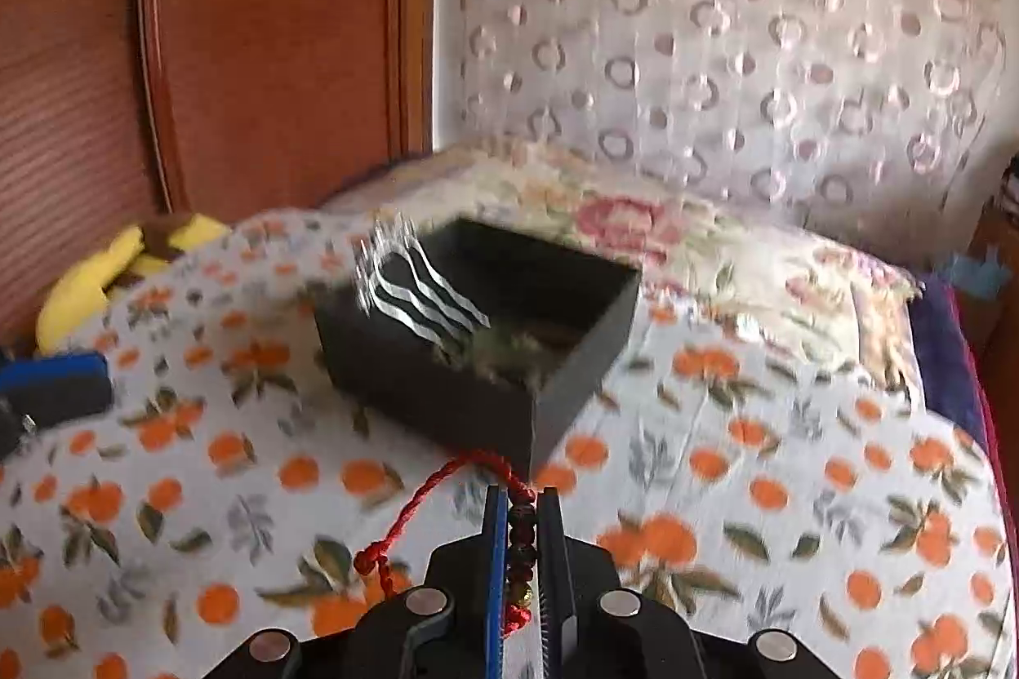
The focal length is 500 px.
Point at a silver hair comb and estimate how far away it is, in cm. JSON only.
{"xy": [435, 310], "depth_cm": 28.0}
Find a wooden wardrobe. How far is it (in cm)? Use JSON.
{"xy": [281, 22], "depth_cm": 77.6}
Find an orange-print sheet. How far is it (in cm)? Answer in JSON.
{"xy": [749, 486], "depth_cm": 23.0}
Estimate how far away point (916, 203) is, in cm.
143.3
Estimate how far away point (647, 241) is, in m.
1.041
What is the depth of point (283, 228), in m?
0.429
